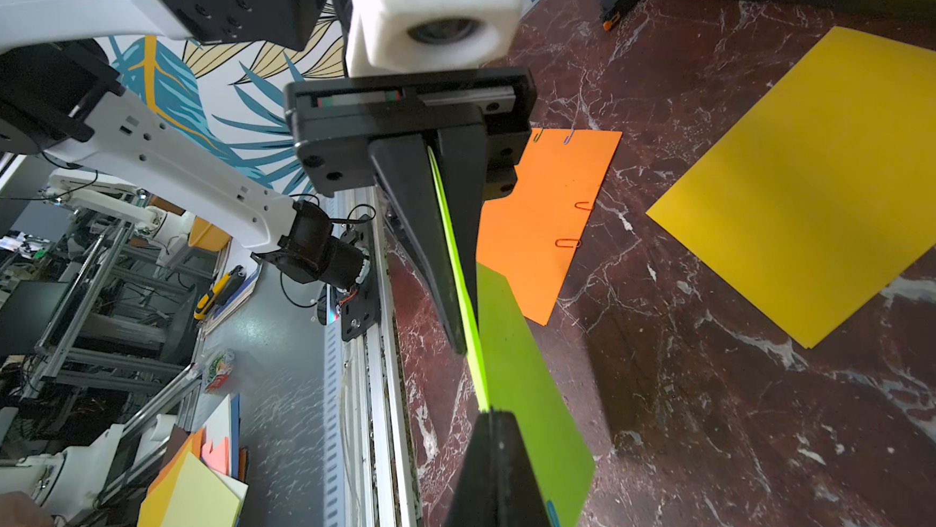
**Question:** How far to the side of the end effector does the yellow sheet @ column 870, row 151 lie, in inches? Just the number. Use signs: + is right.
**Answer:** +11

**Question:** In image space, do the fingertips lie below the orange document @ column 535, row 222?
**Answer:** yes

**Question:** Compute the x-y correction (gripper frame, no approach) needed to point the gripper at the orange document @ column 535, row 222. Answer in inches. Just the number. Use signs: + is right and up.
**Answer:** [+2, -4]

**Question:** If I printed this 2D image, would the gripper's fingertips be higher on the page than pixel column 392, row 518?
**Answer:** yes

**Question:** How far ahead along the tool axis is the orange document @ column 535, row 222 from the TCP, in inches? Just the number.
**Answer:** 12

